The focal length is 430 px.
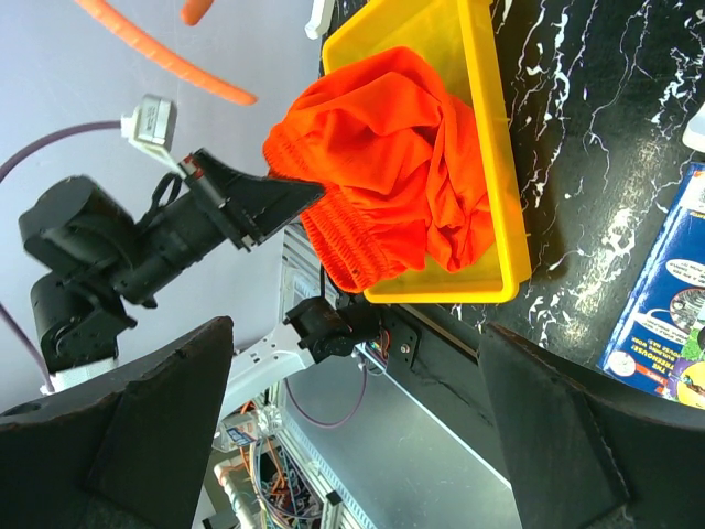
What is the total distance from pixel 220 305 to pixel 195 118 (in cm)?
37.8

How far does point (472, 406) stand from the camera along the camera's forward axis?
1.881 feet

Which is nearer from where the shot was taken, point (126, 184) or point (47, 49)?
point (47, 49)

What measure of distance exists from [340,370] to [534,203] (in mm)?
500

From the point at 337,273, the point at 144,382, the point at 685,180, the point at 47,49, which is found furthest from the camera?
the point at 47,49

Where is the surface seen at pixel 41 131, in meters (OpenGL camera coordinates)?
(-0.436, 0.190, -0.590)

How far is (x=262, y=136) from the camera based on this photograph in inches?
30.82

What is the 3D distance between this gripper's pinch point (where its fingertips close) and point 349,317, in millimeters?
505

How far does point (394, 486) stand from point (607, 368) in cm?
47.6

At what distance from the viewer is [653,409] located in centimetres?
7.2

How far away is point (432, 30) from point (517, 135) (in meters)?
0.178

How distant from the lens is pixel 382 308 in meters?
0.679

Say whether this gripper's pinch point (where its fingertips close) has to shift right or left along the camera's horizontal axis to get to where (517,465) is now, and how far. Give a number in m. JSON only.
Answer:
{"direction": "right", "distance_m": 0.044}

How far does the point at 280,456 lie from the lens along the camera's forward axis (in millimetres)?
1352

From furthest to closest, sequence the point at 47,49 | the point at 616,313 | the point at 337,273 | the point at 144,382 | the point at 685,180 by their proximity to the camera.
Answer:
the point at 47,49 > the point at 337,273 > the point at 616,313 > the point at 685,180 > the point at 144,382

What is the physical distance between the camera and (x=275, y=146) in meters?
0.407

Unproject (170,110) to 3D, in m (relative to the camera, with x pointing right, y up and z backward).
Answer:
(-0.161, 0.136, -0.368)

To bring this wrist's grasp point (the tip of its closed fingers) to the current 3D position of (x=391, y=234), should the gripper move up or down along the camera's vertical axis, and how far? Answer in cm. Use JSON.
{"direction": "up", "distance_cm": 5.7}

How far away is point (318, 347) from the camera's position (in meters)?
0.599

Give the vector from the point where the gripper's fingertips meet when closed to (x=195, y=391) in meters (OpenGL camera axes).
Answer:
(-0.042, -0.014, 0.034)

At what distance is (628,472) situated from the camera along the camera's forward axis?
0.066 metres

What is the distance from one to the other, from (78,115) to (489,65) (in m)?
0.557

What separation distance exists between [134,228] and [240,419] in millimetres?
829

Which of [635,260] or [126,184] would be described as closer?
[635,260]

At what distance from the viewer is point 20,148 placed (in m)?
0.584

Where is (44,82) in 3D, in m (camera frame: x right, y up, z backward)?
(-0.416, 0.249, -0.568)

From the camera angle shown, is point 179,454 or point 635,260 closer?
point 179,454
